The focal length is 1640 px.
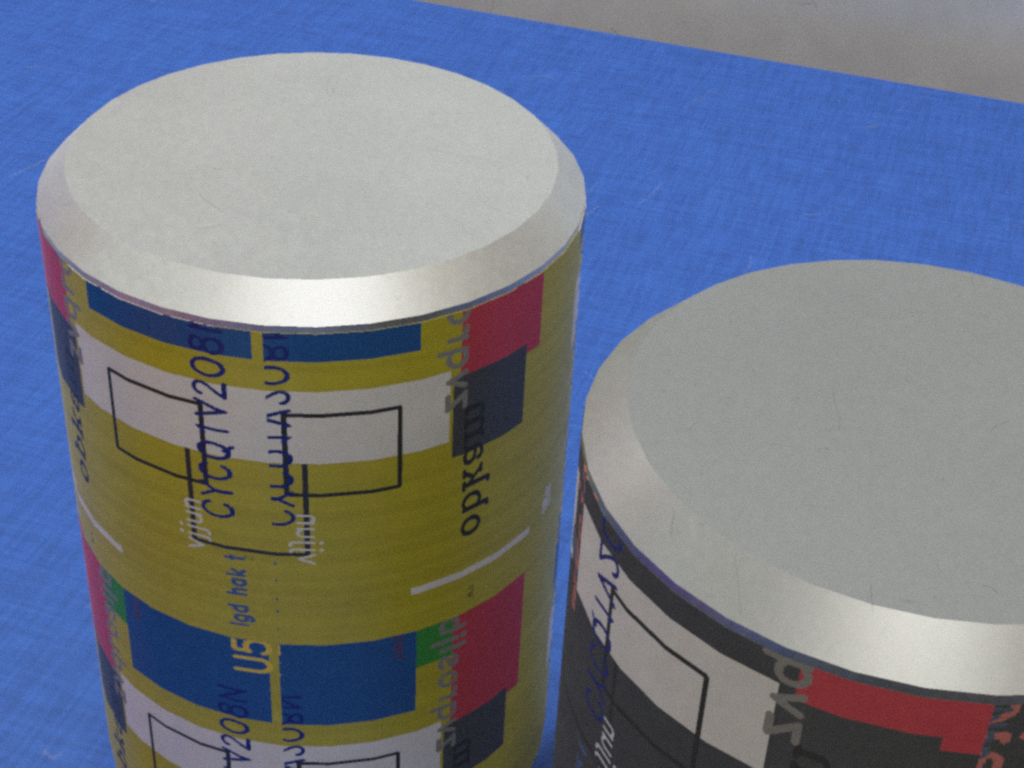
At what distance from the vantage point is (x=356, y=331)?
0.196 m

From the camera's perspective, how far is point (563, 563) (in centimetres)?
32.2

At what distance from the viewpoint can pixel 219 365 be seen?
19.8 centimetres

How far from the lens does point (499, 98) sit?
0.238m

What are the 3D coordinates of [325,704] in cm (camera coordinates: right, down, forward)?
(-2.6, 4.5, 23.0)

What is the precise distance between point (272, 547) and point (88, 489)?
0.032 meters

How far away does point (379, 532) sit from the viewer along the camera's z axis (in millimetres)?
214

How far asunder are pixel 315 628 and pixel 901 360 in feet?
0.308

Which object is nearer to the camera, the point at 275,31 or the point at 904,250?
the point at 904,250

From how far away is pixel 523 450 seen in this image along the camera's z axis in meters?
0.223

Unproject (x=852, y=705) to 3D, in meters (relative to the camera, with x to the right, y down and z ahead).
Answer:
(0.028, 0.027, 0.136)

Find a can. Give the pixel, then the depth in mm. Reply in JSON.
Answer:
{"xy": [317, 409], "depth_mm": 201}

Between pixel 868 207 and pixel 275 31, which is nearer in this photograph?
pixel 868 207

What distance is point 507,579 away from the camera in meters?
0.235

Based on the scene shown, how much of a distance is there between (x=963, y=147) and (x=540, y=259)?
305 millimetres

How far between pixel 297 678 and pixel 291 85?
0.085 m

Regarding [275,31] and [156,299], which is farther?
[275,31]

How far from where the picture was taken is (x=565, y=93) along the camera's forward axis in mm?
498
